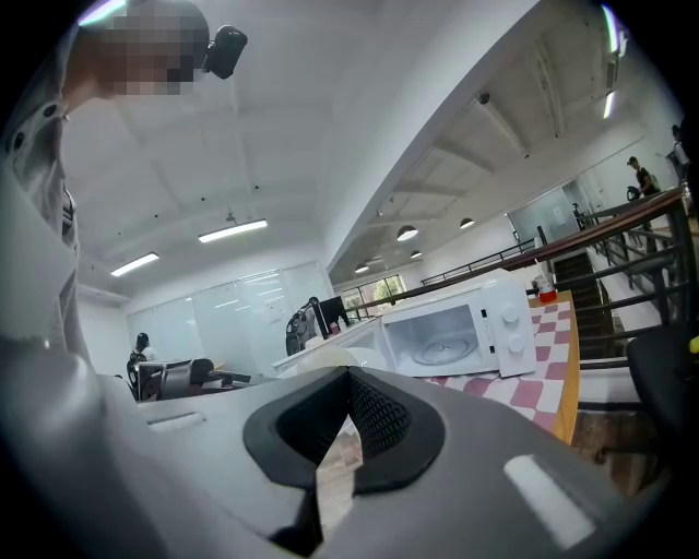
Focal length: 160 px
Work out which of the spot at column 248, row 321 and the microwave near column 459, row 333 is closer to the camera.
the microwave near column 459, row 333

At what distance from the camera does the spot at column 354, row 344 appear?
48.4 cm

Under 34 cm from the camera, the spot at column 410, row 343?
no

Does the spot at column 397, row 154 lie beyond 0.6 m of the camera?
yes

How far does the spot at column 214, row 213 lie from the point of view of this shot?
278.0 cm

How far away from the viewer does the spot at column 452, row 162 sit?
337.9 cm

